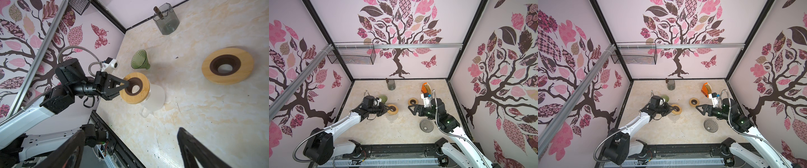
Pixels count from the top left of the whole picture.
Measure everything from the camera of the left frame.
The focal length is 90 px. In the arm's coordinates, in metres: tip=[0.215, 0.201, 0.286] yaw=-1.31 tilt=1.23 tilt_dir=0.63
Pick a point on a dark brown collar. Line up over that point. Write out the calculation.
Dark brown collar: at (129, 90)
Where the gripper would land: (201, 142)
Error right in the picture ≈ -0.122 m
Error up in the picture ≈ 0.141 m
Picture right, in the arm's axes = (cos(yaw), sin(yaw)) = (cos(-1.31), sin(-1.31)) = (0.258, -0.966)
Picture up, in the arm's axes = (-sin(yaw), cos(yaw)) = (0.966, 0.258)
Move = error right × picture right + error up × picture up = -0.122 × (0.258, -0.966) + 0.141 × (0.966, 0.258) = (0.105, 0.154) m
New position = tip + move = (0.215, 0.201) + (0.105, 0.154) = (0.320, 0.355) m
Distance to move = √(0.105² + 0.154²) = 0.186 m
Lined up before the move (within 0.02 m)? 0.186 ≥ 0.02, so no
